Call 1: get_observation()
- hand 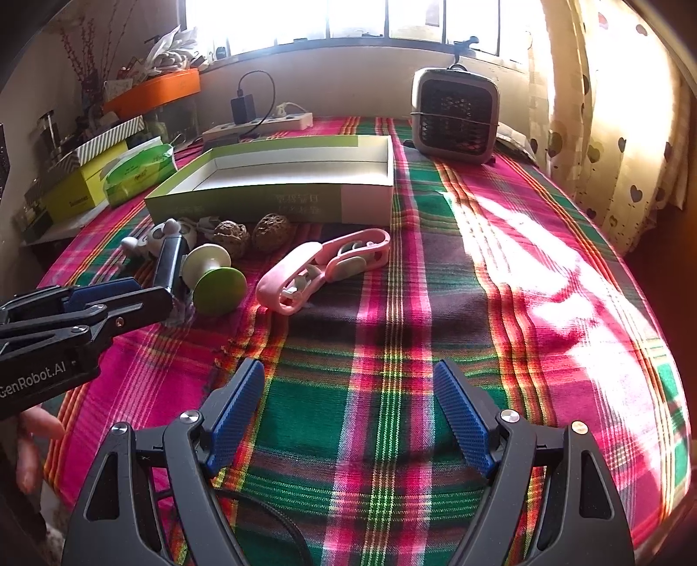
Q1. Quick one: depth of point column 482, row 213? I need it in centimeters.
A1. 22.2 centimeters.

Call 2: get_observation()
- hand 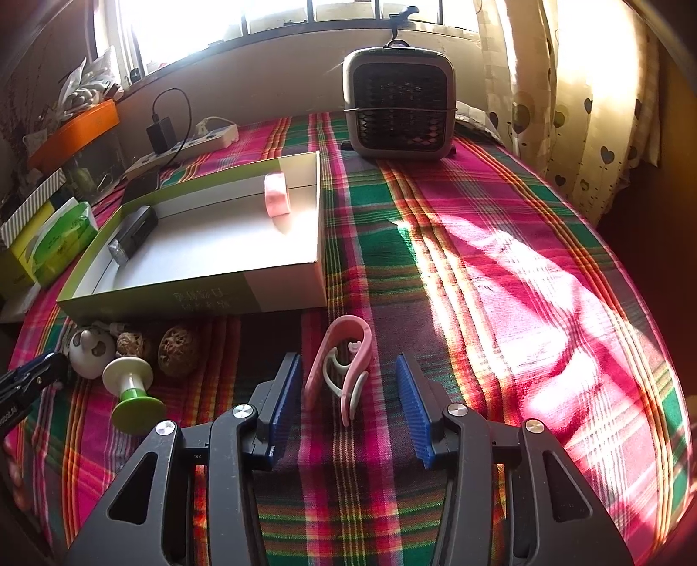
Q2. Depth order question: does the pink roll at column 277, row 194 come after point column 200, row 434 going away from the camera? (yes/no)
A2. Yes.

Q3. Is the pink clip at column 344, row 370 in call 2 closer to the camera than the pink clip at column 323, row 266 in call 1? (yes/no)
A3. Yes.

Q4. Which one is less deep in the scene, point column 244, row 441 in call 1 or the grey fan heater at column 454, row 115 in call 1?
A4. Point column 244, row 441 in call 1.

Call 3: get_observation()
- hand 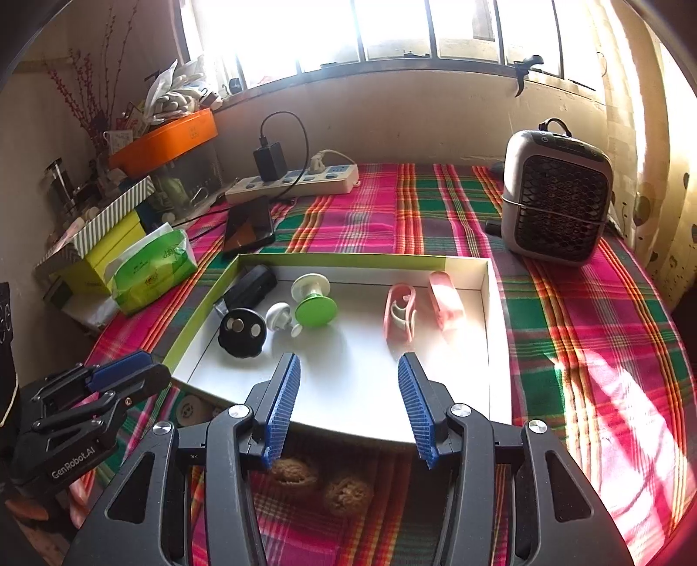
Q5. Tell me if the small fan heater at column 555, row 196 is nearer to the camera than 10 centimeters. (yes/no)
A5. No.

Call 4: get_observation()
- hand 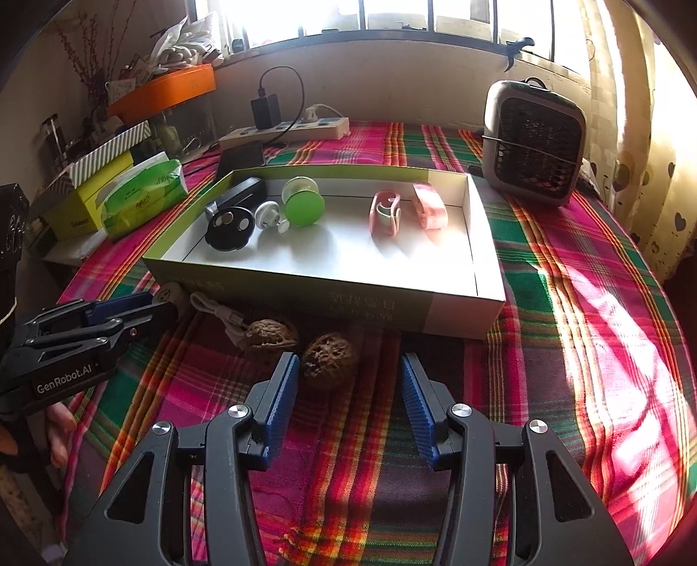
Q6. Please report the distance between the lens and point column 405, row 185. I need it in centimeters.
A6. 22.5 centimeters.

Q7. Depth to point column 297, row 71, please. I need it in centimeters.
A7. 43.8 centimeters.

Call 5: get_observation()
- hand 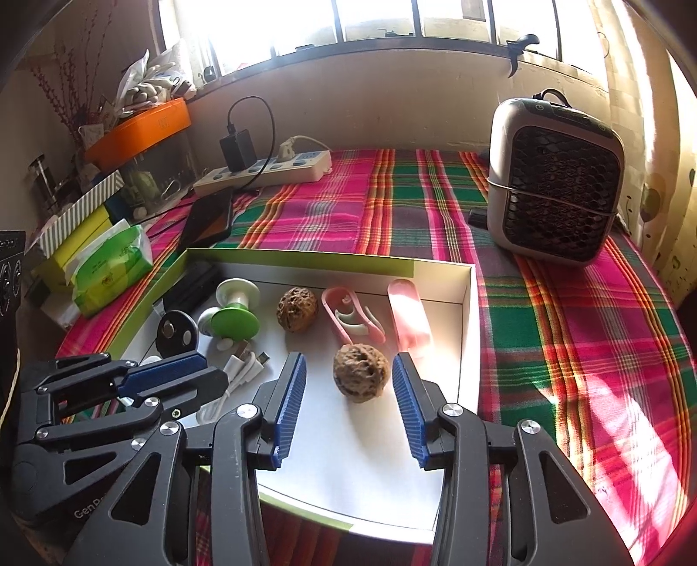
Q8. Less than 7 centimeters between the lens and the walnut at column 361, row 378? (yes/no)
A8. No.

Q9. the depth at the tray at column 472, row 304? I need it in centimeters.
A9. 13.2 centimeters.

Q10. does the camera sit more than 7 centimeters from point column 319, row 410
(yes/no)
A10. Yes.

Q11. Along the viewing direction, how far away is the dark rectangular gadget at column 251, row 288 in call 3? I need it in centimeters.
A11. 23.6 centimeters.

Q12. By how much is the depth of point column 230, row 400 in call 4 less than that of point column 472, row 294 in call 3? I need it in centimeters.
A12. 8.9 centimeters.

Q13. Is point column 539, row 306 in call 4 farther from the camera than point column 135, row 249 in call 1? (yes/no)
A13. No.

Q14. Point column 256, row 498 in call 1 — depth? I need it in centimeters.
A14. 8.1 centimeters.

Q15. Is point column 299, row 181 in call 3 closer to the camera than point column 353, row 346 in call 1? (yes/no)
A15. No.

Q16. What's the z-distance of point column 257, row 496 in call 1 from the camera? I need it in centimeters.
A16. 8.2 centimeters.

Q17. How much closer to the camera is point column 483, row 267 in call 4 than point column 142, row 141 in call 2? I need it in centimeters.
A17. 29.5 centimeters.

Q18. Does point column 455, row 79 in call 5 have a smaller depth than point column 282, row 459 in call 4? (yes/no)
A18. No.

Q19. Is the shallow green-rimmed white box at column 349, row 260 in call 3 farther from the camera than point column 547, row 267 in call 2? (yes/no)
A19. Yes.

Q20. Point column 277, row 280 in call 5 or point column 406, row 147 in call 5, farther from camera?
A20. Point column 406, row 147 in call 5.

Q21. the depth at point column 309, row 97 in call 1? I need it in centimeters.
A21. 54.2 centimeters.

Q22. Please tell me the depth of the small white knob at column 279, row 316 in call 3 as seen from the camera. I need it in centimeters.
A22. 21.3 centimeters.

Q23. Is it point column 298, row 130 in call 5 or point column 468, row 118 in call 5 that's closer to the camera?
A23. Point column 468, row 118 in call 5.

